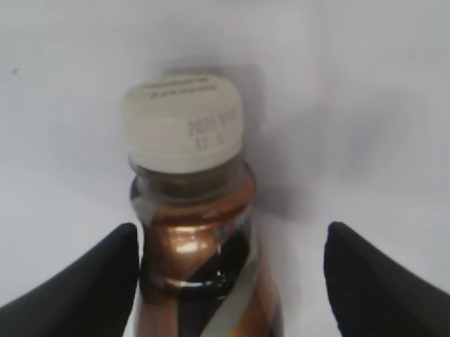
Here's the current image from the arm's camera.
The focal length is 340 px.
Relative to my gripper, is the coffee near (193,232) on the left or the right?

left

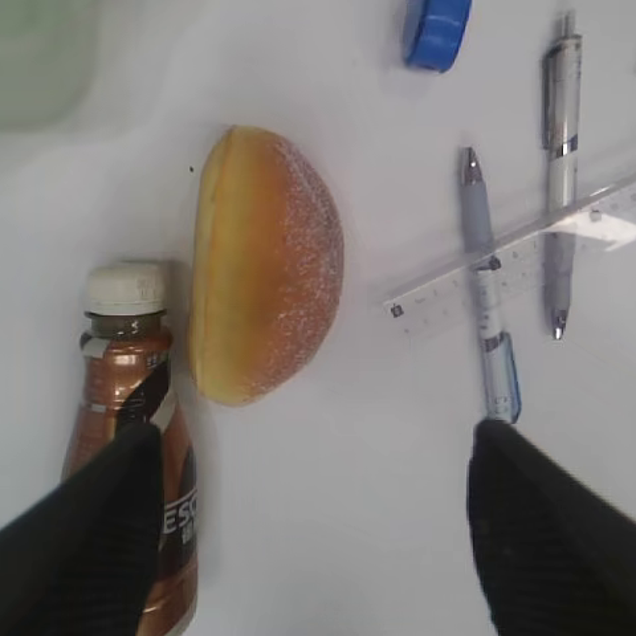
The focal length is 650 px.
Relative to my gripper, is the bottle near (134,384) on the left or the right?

left

